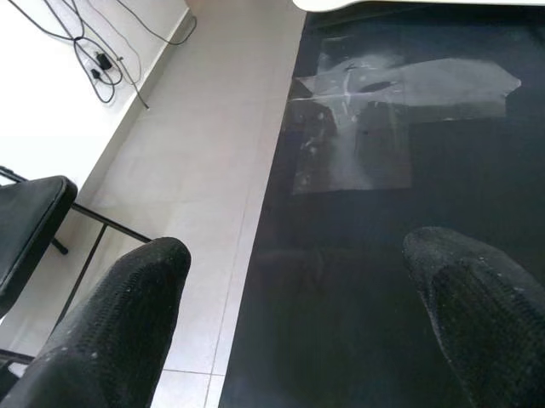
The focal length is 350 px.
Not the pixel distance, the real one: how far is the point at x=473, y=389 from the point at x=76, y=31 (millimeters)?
Roughly 1599 mm
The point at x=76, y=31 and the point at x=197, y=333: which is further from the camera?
The point at x=76, y=31
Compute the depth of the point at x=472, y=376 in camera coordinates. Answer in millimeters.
Roughly 73 mm
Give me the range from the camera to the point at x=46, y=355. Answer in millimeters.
Roughly 58 mm
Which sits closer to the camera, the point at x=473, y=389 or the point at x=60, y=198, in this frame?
The point at x=473, y=389
